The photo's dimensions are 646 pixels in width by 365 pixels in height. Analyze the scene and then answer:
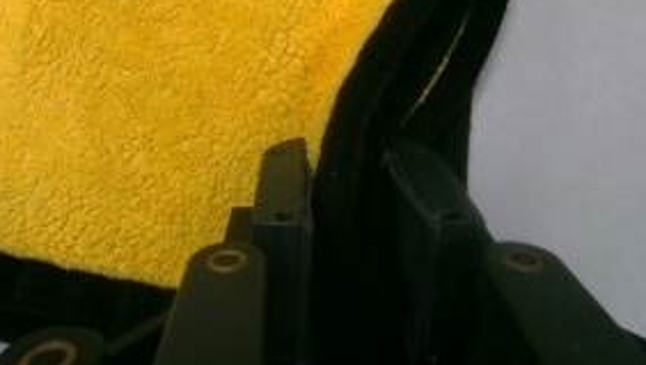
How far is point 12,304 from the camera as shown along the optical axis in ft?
0.259

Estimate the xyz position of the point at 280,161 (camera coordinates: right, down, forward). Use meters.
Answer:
(-0.007, -0.004, 0.085)

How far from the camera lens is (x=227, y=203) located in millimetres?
87

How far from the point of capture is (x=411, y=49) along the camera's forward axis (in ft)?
0.312

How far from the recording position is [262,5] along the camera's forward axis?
0.098 m

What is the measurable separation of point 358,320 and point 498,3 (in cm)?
9.1

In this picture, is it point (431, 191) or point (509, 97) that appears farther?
point (509, 97)

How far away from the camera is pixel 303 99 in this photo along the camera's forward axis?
0.094m

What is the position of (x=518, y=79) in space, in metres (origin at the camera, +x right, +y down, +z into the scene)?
(0.050, -0.027, 0.128)

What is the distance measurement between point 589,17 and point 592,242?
6.0 centimetres

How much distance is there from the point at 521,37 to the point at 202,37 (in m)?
0.084

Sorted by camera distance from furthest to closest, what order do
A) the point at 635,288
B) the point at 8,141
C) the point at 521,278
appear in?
the point at 635,288 > the point at 8,141 > the point at 521,278

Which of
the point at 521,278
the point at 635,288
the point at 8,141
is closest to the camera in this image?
the point at 521,278

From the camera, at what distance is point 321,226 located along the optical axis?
0.081m

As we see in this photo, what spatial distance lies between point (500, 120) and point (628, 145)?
3.1cm

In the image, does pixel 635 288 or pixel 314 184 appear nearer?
pixel 314 184

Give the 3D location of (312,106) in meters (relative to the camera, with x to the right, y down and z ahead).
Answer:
(-0.002, -0.014, 0.093)

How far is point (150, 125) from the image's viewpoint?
90 millimetres

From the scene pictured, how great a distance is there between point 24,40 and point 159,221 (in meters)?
0.048

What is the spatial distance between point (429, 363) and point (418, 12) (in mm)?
62

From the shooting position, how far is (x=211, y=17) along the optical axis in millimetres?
97

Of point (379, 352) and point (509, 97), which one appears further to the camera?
point (509, 97)

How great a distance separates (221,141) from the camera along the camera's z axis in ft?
0.298
